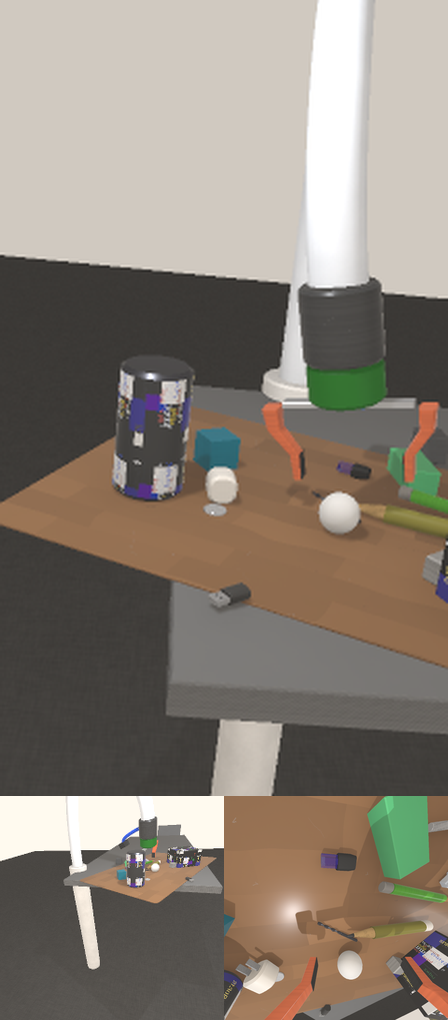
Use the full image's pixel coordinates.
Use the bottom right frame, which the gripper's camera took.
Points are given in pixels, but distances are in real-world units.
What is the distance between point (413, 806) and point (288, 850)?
0.10m

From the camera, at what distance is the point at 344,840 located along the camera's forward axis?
3.56 inches

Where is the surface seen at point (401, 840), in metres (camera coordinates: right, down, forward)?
(0.053, -0.055, 0.077)

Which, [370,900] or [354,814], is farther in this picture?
[370,900]

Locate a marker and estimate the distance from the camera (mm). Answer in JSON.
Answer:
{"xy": [394, 929], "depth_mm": 133}

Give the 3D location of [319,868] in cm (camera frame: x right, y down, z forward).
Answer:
(-1.7, -4.0, 9.6)

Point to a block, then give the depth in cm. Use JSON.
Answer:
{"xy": [395, 965], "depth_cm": 17.3}

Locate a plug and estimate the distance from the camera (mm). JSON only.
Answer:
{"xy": [338, 861], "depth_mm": 85}

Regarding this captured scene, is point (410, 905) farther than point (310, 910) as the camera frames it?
Yes

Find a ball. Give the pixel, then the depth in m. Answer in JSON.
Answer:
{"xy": [349, 965], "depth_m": 0.123}

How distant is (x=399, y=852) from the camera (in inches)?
3.18

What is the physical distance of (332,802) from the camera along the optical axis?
0.255 ft

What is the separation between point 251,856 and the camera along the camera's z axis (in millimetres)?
81

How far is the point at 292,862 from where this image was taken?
0.293 ft

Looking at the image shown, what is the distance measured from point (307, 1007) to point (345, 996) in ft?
0.27

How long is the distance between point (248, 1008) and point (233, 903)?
0.19 m

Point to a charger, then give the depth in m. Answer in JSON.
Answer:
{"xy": [259, 975], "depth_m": 0.106}

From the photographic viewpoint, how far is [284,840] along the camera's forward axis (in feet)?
0.27

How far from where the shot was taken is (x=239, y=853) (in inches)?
3.11

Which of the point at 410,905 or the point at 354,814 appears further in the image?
the point at 410,905

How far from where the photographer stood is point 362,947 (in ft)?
0.52

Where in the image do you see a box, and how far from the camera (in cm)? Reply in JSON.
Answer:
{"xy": [401, 834], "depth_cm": 7.5}

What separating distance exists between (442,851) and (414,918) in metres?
0.10
